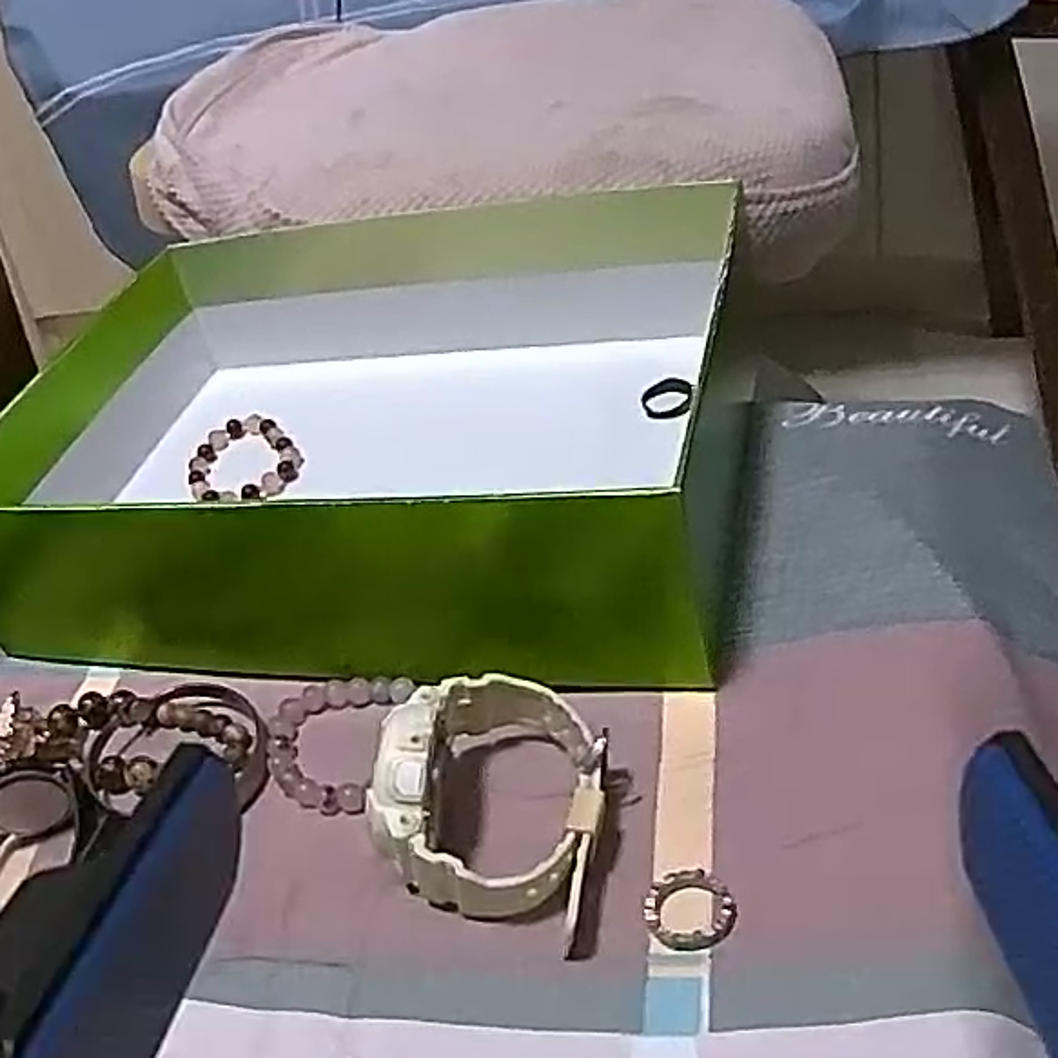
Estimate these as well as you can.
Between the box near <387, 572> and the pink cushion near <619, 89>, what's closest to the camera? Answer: The box is nearer the lens.
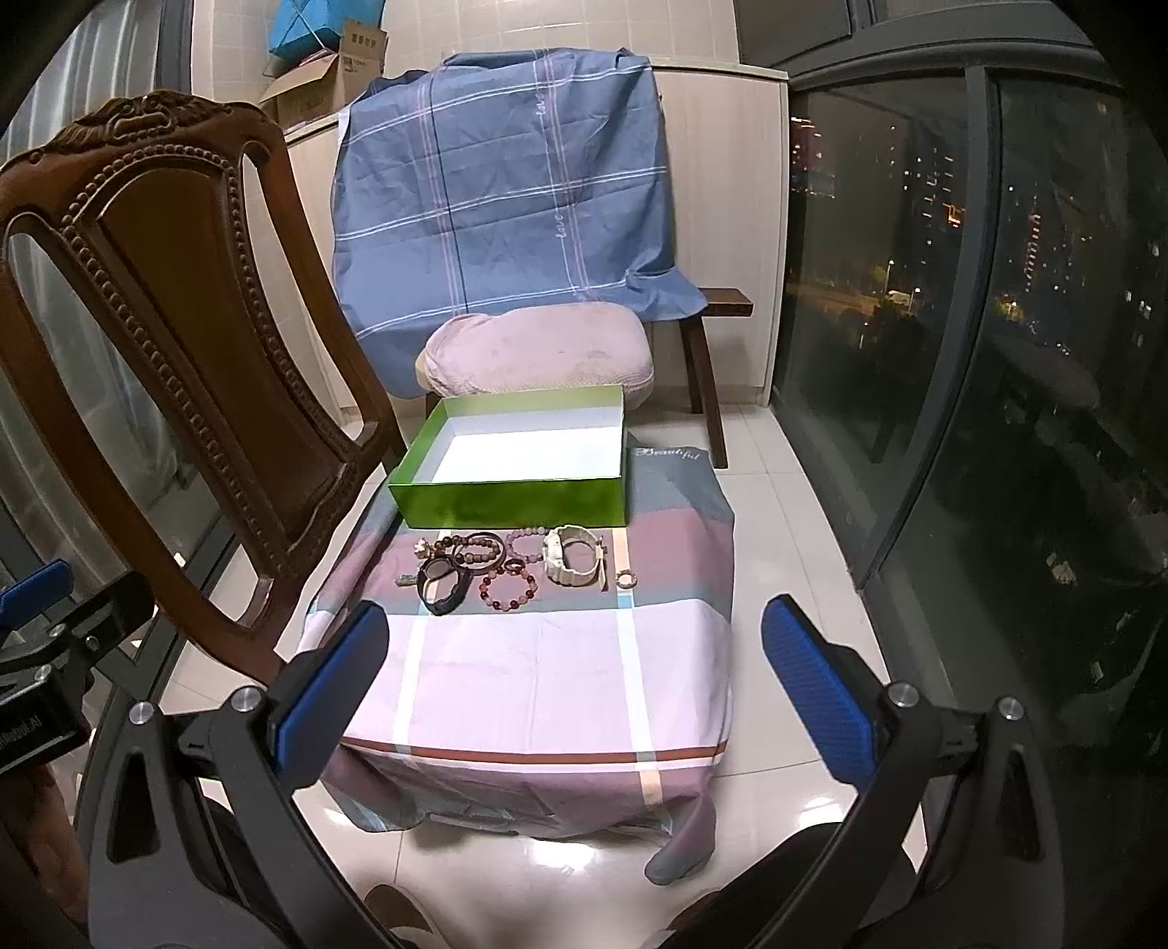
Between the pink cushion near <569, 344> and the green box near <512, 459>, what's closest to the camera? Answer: The green box is nearer the lens.
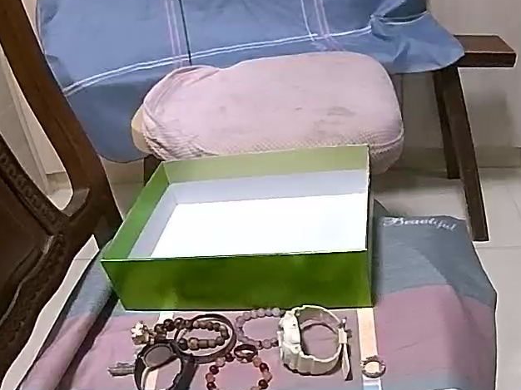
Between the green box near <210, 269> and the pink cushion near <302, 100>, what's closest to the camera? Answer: The green box is nearer the lens.
